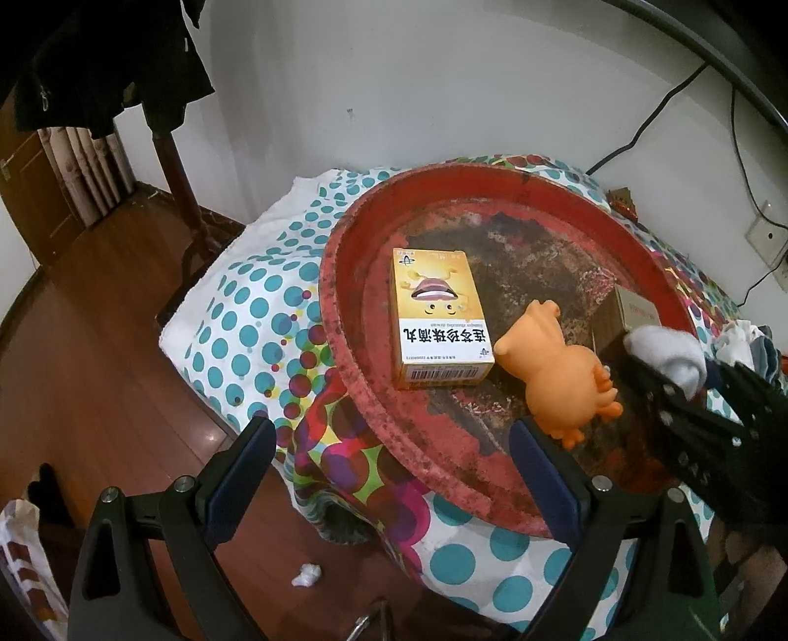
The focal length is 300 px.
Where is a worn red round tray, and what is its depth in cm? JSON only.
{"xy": [345, 345], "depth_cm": 14.5}
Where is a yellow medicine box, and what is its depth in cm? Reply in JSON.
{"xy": [439, 316], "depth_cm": 16.8}
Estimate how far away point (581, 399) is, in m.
0.130
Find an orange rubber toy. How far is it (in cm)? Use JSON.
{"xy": [562, 375], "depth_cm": 13.8}
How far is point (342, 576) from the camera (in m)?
0.553
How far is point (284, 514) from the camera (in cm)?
63.1
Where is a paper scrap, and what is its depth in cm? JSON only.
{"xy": [306, 575], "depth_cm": 51.1}
